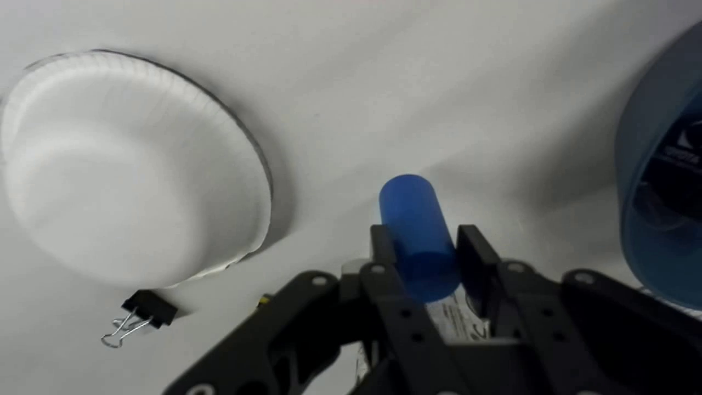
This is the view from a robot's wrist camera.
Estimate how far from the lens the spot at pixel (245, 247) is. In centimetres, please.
24.5

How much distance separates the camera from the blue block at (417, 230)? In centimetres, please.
16.7

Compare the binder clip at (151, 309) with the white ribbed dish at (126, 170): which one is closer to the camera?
white ribbed dish

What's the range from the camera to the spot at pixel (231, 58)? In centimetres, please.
20.0

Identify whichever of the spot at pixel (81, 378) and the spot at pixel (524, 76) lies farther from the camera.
spot at pixel (81, 378)

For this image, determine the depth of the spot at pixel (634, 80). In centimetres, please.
20.6

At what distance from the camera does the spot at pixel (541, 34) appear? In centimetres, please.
19.3

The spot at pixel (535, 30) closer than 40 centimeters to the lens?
Yes

